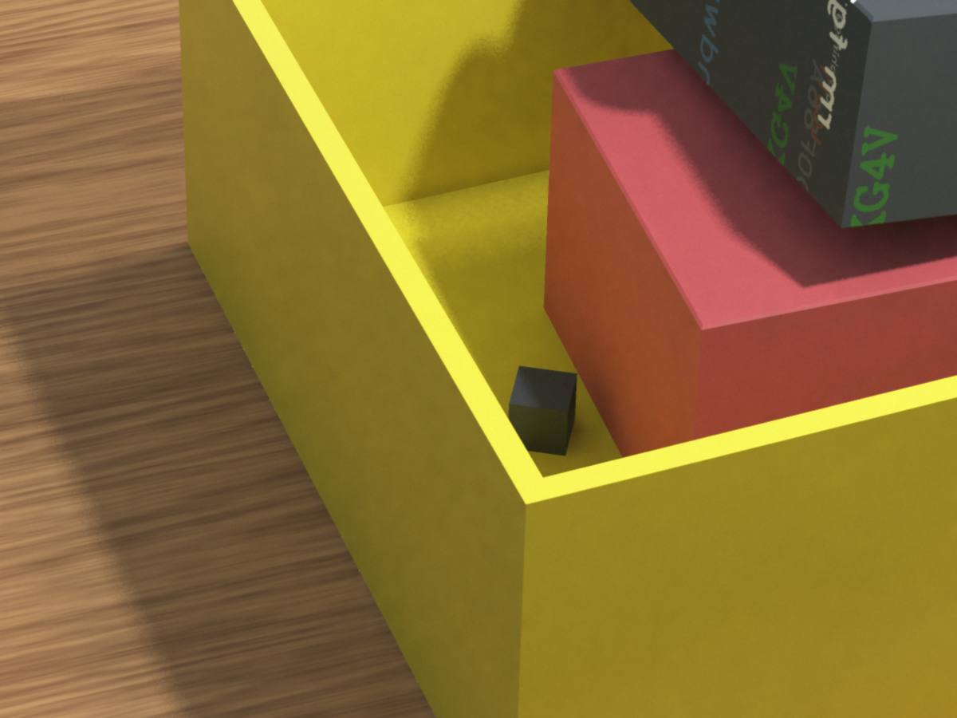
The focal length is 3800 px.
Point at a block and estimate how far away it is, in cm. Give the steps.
Location: (543, 408)
Edges: (536, 452), (547, 369)
Size in the image = sqrt((547 - 536)^2 + (452 - 369)^2) = 84 px
True size ≈ 2.3 cm
Depth = focal length * true size / size in the image = 3800 * 2.3 / 84 = 104.0 cm
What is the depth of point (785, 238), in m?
0.984
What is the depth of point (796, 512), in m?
0.894
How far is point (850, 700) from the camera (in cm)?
94.6
